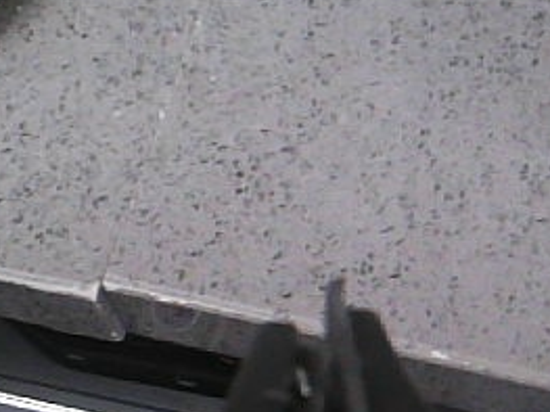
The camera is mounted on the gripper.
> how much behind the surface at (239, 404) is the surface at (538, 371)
Depth difference is 181mm.
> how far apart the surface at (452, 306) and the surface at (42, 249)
Estimated: 118mm.
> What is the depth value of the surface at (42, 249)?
That's 301mm.
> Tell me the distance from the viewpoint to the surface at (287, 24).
The depth is 331mm.
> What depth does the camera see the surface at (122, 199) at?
That's 306mm.
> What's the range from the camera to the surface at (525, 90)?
Roughly 314mm from the viewpoint.
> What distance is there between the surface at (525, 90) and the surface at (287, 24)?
Somewhere around 79mm.
